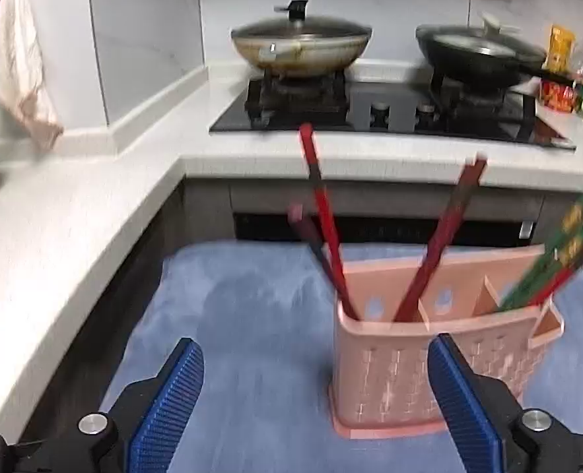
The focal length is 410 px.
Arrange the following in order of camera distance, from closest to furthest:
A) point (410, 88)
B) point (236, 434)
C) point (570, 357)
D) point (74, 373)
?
point (236, 434), point (570, 357), point (74, 373), point (410, 88)

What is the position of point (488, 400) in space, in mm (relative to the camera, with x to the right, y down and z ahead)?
(43, 37, 77)

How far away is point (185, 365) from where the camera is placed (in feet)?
0.34

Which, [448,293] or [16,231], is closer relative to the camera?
[448,293]

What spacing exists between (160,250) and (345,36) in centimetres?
55.7

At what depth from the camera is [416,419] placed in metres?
0.30

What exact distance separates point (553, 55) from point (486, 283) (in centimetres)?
108.8

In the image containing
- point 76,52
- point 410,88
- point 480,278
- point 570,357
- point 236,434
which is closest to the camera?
point 480,278

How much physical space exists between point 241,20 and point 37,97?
2.240 ft

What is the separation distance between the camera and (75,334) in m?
0.39

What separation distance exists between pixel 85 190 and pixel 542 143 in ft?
2.79

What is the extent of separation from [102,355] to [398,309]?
36.7 centimetres

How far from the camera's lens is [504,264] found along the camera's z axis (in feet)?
0.95

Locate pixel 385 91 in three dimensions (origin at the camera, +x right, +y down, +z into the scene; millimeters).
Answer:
(241, -378, 990)

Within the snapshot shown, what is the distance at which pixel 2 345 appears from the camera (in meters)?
0.32

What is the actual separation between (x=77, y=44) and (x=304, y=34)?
445 mm

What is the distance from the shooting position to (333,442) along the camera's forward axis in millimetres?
314

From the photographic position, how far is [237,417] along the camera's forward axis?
339 millimetres

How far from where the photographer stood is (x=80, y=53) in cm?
59.8

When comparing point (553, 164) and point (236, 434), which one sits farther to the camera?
point (553, 164)

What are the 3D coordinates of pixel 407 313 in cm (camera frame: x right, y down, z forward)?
(8.6, 5.8, 29.0)

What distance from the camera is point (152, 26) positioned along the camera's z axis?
78.9cm

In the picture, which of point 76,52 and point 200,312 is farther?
point 76,52
